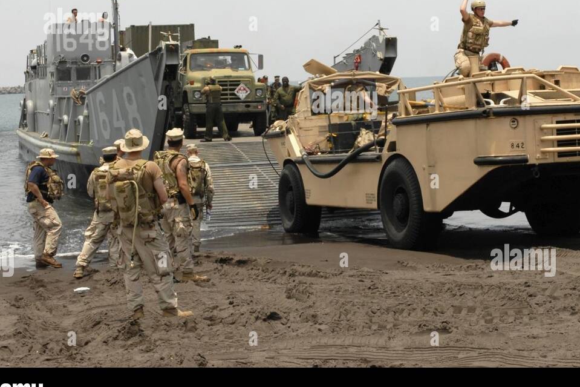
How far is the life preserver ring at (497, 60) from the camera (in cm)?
1328.1
